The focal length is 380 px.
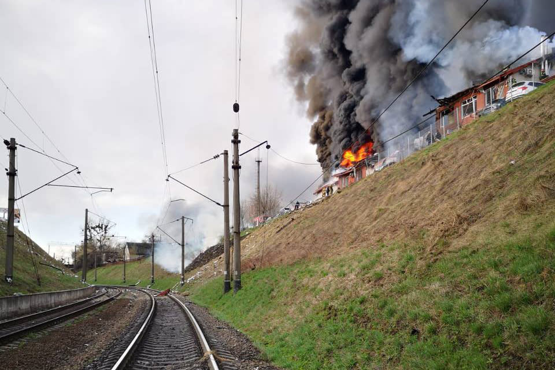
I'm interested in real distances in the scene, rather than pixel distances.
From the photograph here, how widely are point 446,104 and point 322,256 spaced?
28.2m

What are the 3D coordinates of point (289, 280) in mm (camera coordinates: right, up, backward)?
(582, -4456, -17734)

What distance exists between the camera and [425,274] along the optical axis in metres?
9.97

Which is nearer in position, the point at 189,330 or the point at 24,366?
the point at 24,366

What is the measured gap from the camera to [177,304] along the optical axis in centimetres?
2630

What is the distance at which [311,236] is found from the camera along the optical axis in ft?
77.2

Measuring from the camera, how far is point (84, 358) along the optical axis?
9.59m

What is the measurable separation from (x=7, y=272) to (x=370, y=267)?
23663 mm

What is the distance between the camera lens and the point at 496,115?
723 inches

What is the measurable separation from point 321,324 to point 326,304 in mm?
1120

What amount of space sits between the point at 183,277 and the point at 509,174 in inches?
1618

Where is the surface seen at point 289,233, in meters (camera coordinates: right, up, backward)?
(0.97, -3.78, -29.62)

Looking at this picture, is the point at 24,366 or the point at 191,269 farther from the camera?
the point at 191,269

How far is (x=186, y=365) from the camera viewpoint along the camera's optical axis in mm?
8641

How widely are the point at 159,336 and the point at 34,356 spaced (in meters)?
3.86

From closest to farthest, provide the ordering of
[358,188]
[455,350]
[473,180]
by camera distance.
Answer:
[455,350], [473,180], [358,188]

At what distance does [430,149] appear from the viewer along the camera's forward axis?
2286 centimetres

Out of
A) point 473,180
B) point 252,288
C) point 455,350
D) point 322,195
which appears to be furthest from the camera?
point 322,195

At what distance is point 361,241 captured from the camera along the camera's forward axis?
16359mm

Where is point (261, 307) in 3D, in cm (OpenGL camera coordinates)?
(-72, -552, -1709)

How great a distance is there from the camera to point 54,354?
10.3 m

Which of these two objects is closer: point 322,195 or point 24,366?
point 24,366

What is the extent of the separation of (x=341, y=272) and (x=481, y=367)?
7933 mm
